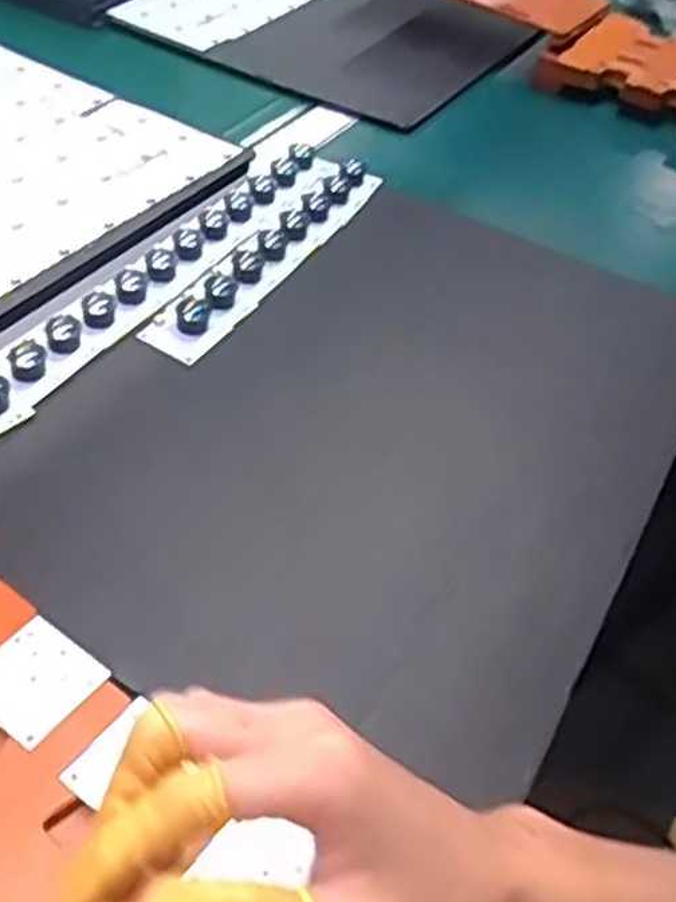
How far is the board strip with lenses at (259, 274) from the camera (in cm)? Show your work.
Edges: (154, 349), (356, 160)
True size ≈ 19.5 cm
Size in the image = √((356 − 154)² + (349 − 160)²) = 277 px
Focal length ≈ 1020 px
Distance = focal length × true size / size in the image = 1020 × 19.5 / 277 = 71.8 cm
